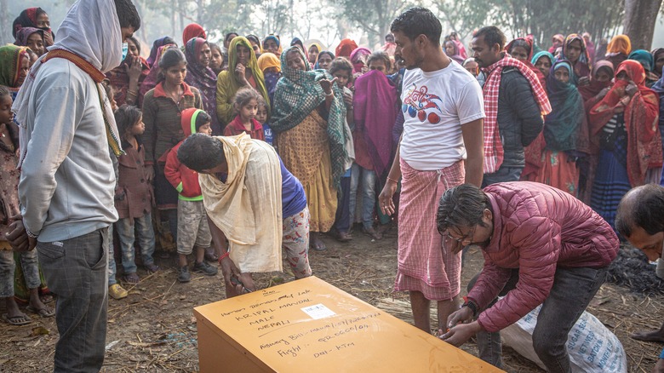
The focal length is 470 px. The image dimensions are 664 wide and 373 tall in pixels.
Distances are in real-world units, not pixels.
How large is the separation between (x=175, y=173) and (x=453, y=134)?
2548 millimetres

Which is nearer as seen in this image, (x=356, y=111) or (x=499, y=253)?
(x=499, y=253)

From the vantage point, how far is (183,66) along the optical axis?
423 centimetres

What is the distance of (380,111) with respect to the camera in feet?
17.6

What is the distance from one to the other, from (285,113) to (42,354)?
9.97 feet

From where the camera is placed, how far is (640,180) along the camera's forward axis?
5.21 meters

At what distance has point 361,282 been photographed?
4.27 meters

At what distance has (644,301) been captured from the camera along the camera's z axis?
3.81 m

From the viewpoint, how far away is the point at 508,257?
2.02m

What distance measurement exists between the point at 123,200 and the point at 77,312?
2294 millimetres

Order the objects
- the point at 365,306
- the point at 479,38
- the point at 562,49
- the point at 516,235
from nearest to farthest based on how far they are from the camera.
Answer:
the point at 516,235, the point at 365,306, the point at 479,38, the point at 562,49

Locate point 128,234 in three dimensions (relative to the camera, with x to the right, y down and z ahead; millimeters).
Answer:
(-1781, 420, 4062)

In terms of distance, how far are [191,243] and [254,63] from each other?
2132mm

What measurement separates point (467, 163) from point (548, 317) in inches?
33.5

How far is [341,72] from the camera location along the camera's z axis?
539 cm

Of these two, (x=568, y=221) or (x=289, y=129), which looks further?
(x=289, y=129)

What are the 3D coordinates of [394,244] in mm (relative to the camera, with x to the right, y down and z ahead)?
(713, 664, 5297)

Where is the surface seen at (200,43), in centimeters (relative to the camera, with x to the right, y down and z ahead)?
(-140, -152, 494)

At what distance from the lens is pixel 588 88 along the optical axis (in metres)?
5.77

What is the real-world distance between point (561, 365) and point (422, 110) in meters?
1.42

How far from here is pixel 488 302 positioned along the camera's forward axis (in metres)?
2.20

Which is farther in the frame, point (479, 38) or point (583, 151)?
point (583, 151)

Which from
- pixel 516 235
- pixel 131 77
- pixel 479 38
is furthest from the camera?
pixel 131 77
